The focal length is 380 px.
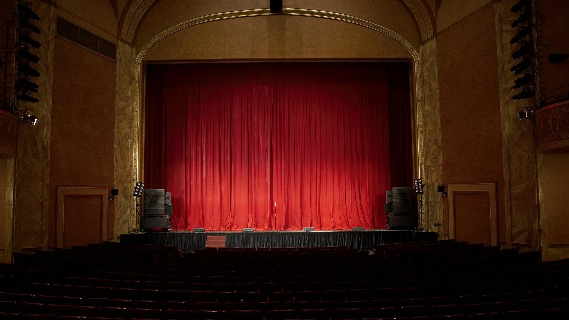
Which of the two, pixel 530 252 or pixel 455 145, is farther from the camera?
pixel 455 145

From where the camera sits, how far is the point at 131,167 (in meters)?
13.6

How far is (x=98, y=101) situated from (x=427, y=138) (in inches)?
433

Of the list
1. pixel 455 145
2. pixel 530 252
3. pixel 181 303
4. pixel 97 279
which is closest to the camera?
pixel 181 303

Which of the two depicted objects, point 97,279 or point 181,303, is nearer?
point 181,303

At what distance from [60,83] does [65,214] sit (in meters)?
3.75

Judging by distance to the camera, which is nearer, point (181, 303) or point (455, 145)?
point (181, 303)

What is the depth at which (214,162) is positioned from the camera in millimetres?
15328

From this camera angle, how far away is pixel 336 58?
45.6 ft

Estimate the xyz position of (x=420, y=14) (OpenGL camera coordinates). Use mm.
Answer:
(4819, 5173, -13547)

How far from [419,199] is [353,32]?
6514 mm

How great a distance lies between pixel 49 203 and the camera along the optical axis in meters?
10.5

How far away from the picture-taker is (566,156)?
9445 millimetres

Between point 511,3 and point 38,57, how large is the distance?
41.7 feet

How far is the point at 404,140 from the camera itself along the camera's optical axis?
600 inches

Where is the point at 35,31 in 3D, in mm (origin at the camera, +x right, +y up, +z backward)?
(-6282, 3241, -9664)

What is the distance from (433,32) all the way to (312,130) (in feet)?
18.4

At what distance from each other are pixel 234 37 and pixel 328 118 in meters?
4.76

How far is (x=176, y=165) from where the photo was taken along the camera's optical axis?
1519 centimetres

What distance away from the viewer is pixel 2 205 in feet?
31.2

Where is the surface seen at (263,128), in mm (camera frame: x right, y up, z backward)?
(-847, 1284, -15430)

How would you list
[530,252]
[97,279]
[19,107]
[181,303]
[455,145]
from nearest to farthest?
[181,303] < [97,279] < [530,252] < [19,107] < [455,145]

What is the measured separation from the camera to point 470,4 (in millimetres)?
11523
